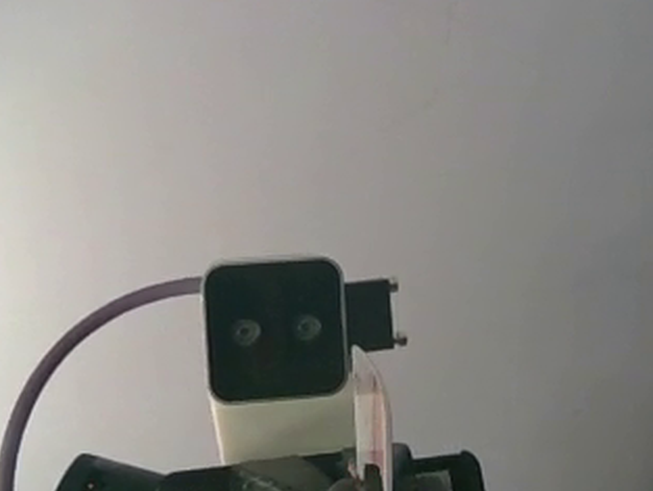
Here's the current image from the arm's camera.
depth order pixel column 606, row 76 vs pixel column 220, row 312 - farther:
pixel column 606, row 76
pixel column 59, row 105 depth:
68 cm
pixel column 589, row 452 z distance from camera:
69 cm
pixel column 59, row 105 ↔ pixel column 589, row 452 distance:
53 cm
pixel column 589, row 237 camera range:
69 cm
